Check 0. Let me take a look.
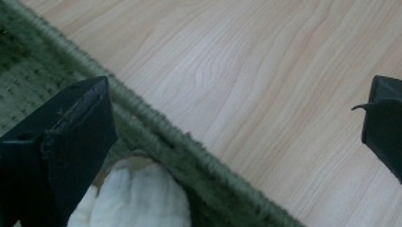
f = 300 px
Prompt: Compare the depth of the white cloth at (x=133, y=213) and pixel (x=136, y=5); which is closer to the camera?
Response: The white cloth at (x=133, y=213).

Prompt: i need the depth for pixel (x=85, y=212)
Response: 18.6 cm.

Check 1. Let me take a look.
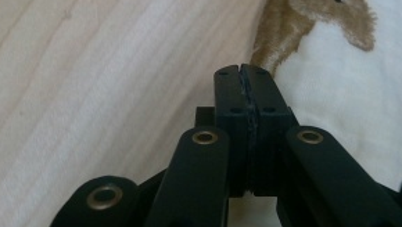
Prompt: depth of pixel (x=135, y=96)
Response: 11.3 cm.

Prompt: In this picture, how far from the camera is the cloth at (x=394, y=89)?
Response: 9.7 cm.

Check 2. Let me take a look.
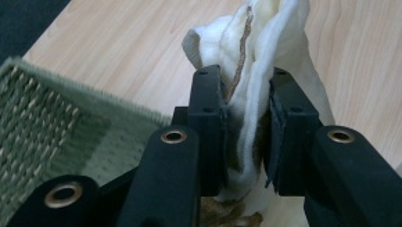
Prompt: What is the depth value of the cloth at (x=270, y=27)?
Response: 9.2 cm.

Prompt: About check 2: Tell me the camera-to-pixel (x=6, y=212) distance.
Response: 31.6 cm.

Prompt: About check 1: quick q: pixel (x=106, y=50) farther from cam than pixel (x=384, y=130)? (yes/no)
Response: Yes.

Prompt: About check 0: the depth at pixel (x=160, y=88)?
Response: 27.7 cm.

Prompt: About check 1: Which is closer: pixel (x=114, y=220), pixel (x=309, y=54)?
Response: Pixel (x=114, y=220).

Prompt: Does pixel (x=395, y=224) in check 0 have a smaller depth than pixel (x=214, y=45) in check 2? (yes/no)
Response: No.

